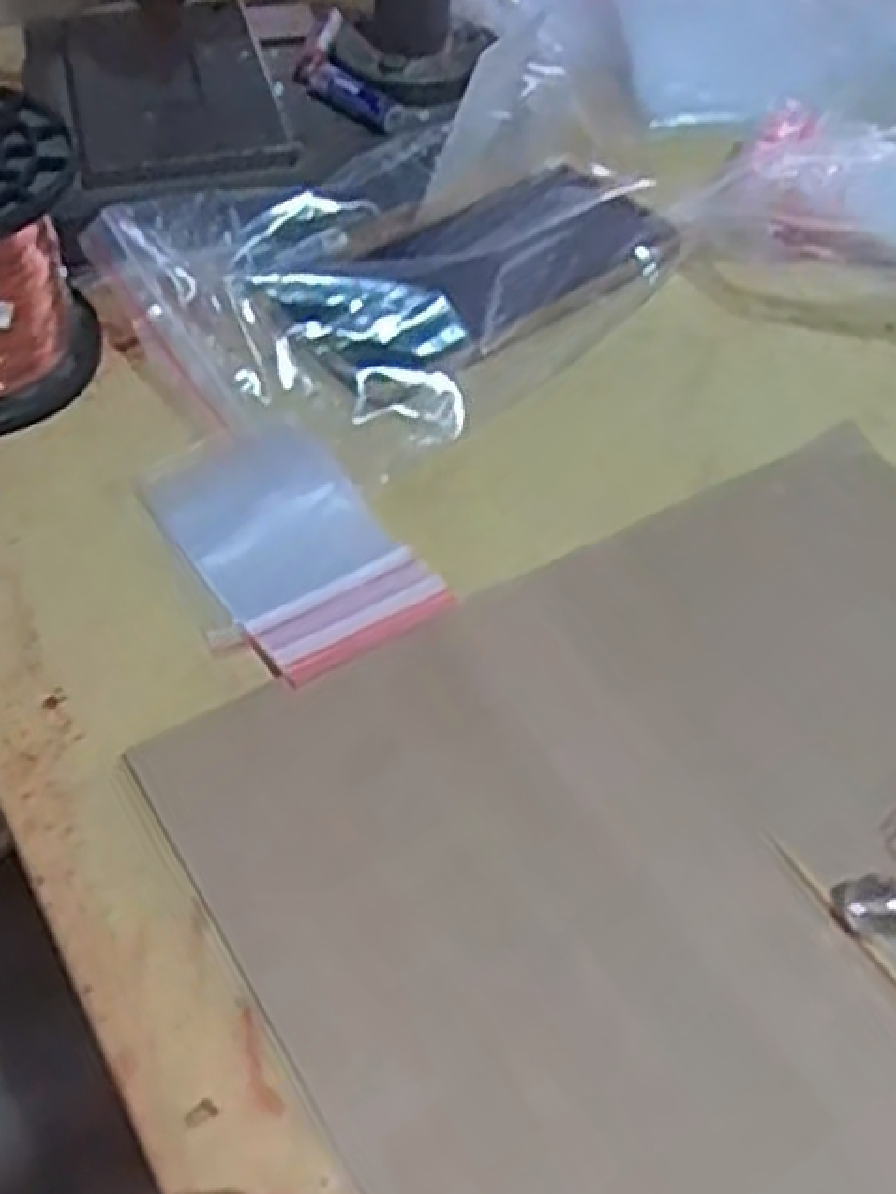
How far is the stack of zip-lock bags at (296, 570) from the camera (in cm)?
42.3
